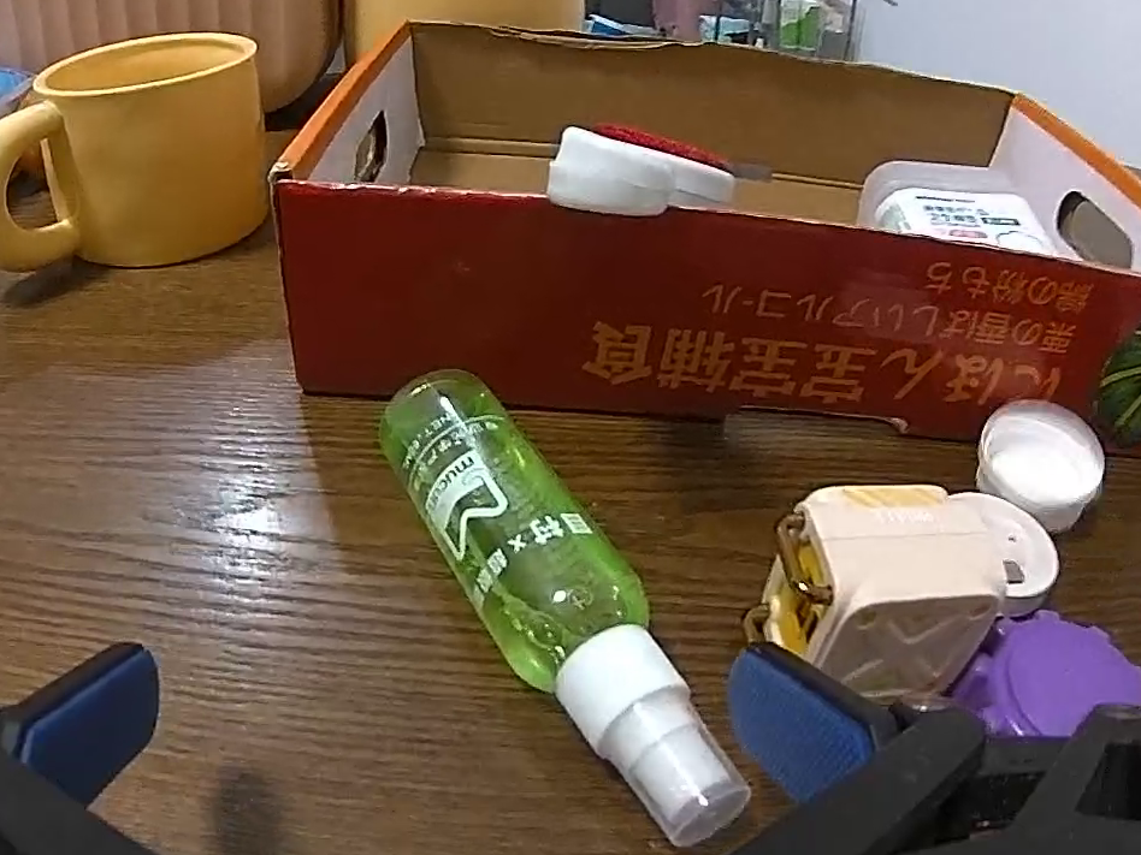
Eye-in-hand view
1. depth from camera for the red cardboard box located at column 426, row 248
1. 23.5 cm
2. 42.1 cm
1.
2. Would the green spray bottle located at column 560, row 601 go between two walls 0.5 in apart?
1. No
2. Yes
1.
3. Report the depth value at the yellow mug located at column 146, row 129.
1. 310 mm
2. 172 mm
1.
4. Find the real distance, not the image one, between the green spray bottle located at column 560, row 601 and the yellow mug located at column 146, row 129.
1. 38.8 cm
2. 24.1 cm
2.
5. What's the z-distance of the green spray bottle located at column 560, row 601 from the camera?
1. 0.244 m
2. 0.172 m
2.
